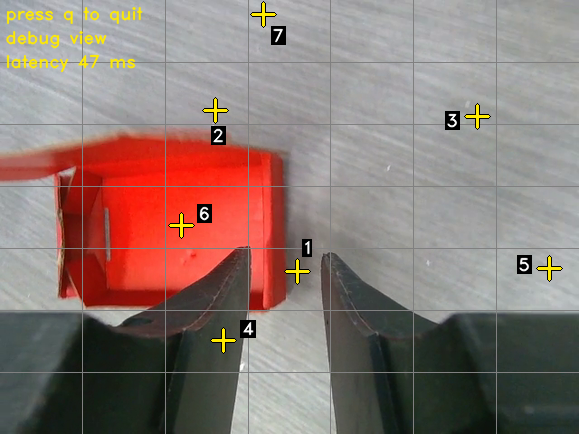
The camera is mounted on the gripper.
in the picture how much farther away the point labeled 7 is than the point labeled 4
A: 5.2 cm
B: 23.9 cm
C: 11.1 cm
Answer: C
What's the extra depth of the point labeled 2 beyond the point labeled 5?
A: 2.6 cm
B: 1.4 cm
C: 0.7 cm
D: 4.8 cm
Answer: D
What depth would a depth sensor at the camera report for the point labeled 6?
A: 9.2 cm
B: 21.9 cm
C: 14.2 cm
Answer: B
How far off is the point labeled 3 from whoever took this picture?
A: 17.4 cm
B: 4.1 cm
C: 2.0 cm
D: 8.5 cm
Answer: A
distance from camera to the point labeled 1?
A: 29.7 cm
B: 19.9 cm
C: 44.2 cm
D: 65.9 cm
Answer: B
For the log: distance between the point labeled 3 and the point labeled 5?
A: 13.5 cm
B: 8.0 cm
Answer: B
